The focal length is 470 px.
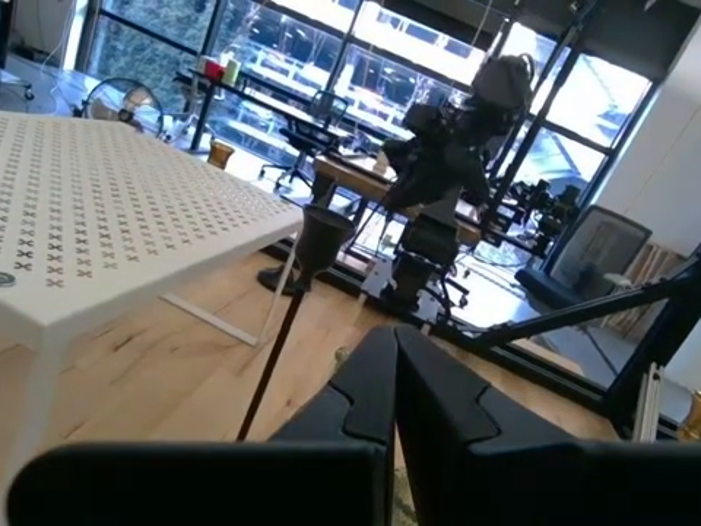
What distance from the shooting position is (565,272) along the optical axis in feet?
11.46

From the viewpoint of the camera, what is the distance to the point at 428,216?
2.372 feet

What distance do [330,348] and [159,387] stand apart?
22.7cm

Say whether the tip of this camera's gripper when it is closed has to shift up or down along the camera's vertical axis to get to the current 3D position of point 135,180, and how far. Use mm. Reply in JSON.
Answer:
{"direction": "up", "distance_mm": 84}

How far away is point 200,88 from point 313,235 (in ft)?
16.38

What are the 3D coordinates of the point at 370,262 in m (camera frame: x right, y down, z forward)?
(0.037, -0.001, 0.904)

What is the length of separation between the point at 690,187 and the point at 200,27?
195.00 inches

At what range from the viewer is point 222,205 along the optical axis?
1.289 ft

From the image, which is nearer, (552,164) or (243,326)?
(243,326)

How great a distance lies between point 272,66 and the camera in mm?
4688

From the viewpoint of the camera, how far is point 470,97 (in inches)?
23.29

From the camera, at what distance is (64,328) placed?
0.18 m

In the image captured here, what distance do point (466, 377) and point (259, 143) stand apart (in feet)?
16.17

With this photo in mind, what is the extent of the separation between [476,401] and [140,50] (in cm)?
563.1

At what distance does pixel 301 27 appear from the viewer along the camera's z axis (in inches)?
179.58

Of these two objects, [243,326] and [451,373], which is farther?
[243,326]

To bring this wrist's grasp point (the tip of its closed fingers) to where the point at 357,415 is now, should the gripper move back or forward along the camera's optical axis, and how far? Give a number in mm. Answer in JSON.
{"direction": "back", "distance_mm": 45}

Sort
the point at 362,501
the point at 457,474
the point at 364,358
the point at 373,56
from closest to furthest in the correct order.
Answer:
the point at 362,501
the point at 457,474
the point at 364,358
the point at 373,56

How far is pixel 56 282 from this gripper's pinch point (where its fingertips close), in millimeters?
170

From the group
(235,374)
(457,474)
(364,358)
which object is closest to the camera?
(457,474)

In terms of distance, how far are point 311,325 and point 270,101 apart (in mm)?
4423

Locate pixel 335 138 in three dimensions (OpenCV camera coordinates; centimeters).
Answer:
(-14.8, -120.1, 457.6)

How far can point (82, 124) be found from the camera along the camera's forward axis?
440 mm

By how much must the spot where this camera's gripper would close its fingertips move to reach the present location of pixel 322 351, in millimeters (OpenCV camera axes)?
(-44, 85, 454)

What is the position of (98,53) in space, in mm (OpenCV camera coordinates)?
(-2602, -2163, 4869)

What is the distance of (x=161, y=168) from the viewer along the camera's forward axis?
41.7cm

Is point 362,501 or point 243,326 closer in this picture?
point 362,501
